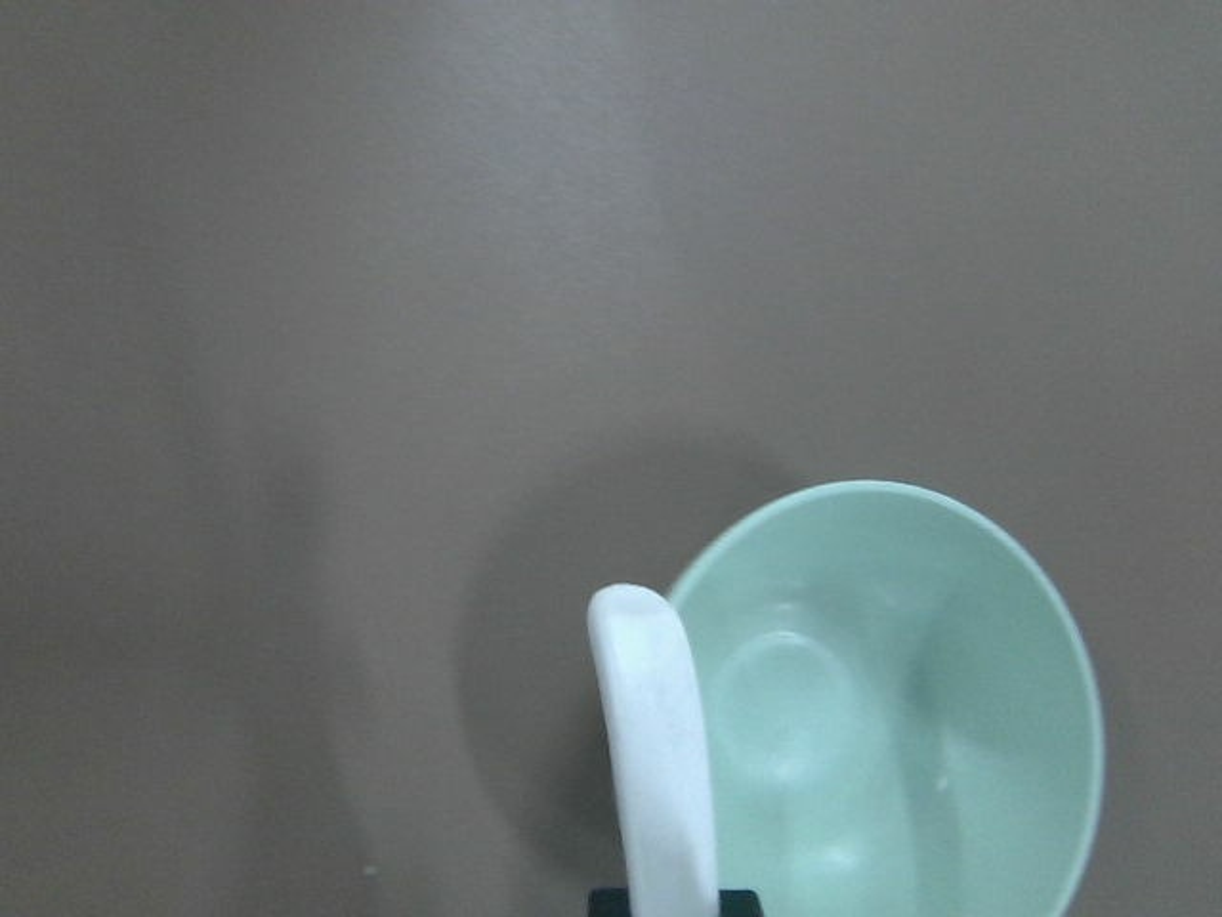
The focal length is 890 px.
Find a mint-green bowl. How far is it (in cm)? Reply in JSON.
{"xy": [898, 682], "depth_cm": 27.6}
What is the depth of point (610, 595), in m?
0.153
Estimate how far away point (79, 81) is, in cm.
24.6
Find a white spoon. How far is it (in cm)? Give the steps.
Position in the image: (638, 640)
Endpoints: (612, 758), (704, 744)
Apparent span = √((704 - 612)² + (758 - 744)²) = 93 px
Physical span ≈ 1.5 cm
Depth = focal length · physical span / apparent span = 890 · 1.5 / 93 = 14.4 cm
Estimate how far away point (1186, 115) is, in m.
0.364
